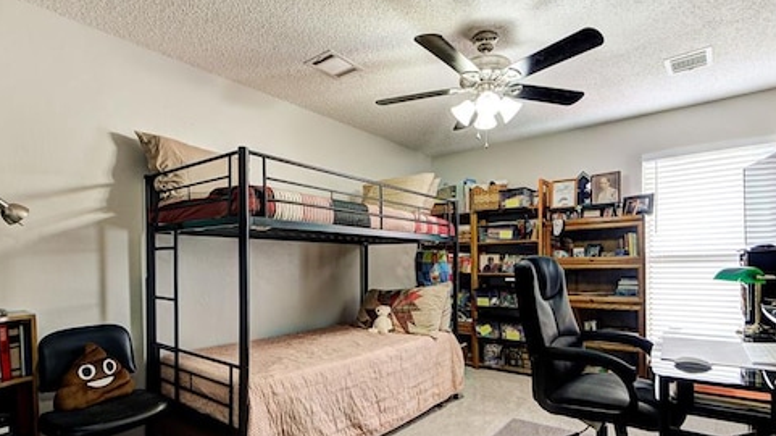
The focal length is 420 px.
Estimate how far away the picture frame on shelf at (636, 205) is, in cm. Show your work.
Edge pixels: (621, 204), (654, 204)
Physical span ≈ 29.1 cm
Apparent span = 654 - 621 = 33 px
Depth = focal length * physical span / apparent span = 420 * 29.1 / 33 = 370.4 cm
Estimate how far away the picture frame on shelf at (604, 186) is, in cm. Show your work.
Edge pixels: (605, 172), (605, 205)
Physical span ≈ 30.8 cm
Apparent span = 205 - 172 = 33 px
Depth = focal length * physical span / apparent span = 420 * 30.8 / 33 = 392.0 cm
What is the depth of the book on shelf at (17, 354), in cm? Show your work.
Edge pixels: (15, 325), (17, 377)
Physical span ≈ 24.2 cm
Apparent span = sqrt((17 - 15)^2 + (377 - 325)^2) = 52 px
Depth = focal length * physical span / apparent span = 420 * 24.2 / 52 = 195.5 cm
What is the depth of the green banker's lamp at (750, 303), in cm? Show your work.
Edge pixels: (724, 268), (760, 337)
Physical span ≈ 37.0 cm
Apparent span = sqrt((760 - 724)^2 + (337 - 268)^2) = 78 px
Depth = focal length * physical span / apparent span = 420 * 37.0 / 78 = 199.2 cm
